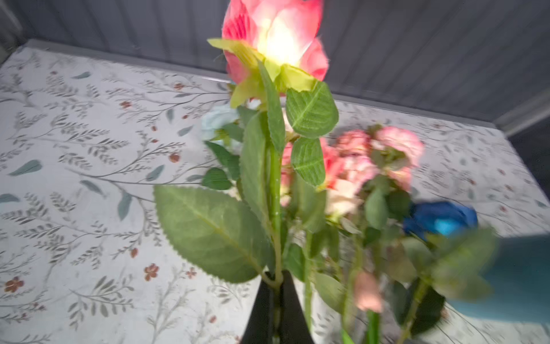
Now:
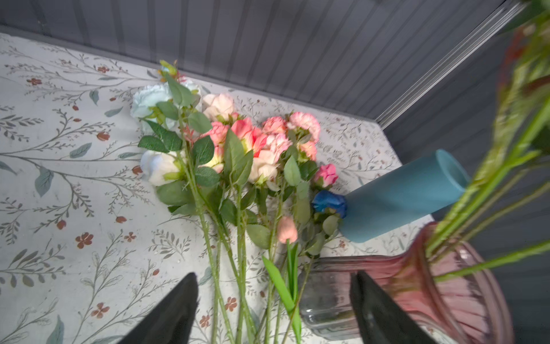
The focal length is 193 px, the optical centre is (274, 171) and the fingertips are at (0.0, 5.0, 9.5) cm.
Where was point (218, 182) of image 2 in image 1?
[284, 218]
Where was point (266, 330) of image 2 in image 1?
out of view
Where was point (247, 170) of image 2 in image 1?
[319, 213]
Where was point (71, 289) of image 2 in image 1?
[136, 326]
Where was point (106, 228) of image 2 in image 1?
[171, 260]
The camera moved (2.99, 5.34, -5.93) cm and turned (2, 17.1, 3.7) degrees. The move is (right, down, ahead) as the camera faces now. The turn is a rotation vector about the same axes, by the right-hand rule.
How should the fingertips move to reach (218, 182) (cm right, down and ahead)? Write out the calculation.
In image 1: (284, 218)
Lens distortion: small
Corrected for the turn = (284, 218) rotated by (-2, -17.1, -3.7) degrees = (229, 228)
Shift in y = 228 - 182 = 46 px
Pixels from centre = 228 - 171 = 57 px
Depth = (focal length · move down - pixels from centre · move ahead) / shift = (193 · 5.34 - 57 · (-5.93)) / 46 = (1030.62 - (-338.01)) / 46 = 1368.63 / 46 = 29.8 cm
Right of the camera = (x - centre x) · depth / focal length = (218 - 274) · 29.8 / 193 = -8.6 cm
Down from the camera = (y - centre y) · depth / focal length = (182 - 171) · 29.8 / 193 = 1.7 cm
From the fingertips = (right, down, depth) - fingertips = (-8.6, 1.7, 29.8) - (0.0, 5.0, 9.5) = (-8.6, -3.3, 20.3) cm
Between the fingers? no
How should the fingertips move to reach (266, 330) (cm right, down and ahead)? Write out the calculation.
In image 1: out of view, so can't triangulate
Depth by eye ≈ 26.0 cm
Right of the camera ≈ -1.1 cm
Down from the camera ≈ 20.1 cm
From the fingertips = (right, down, depth) - fingertips = (-1.1, 20.1, 26.0) - (0.0, 5.0, 9.5) = (-1.1, 15.1, 16.5) cm
Between the fingers? no
